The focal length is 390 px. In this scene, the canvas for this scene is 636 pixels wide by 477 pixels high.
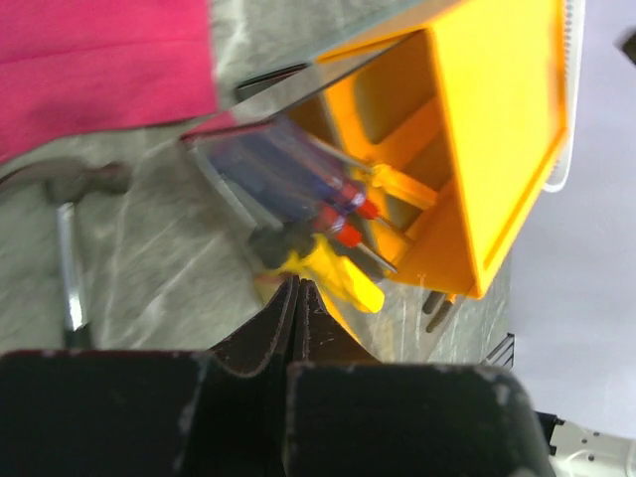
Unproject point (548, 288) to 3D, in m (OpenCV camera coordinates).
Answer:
(0.458, 0.094, 0.763)

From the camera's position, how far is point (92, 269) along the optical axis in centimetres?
21.3

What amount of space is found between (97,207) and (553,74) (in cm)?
35.6

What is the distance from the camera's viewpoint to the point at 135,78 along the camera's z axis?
0.650 ft

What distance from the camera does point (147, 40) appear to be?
0.20m

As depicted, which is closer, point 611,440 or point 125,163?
point 125,163

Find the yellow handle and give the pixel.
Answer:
[336,274]

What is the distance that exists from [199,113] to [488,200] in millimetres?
182

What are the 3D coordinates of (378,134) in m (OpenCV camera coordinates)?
(0.042, -0.072, 0.264)

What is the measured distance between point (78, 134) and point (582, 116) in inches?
30.87

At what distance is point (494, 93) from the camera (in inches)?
9.11

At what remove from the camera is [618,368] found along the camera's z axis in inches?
27.82

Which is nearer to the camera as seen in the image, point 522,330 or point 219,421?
point 219,421

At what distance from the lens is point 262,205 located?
0.620 ft

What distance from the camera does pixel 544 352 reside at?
78.8 cm

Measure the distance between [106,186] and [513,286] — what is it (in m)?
0.81

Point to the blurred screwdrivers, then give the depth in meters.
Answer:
(332, 211), 0.198 meters

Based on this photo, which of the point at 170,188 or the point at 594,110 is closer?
the point at 170,188

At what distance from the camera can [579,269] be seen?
2.368ft
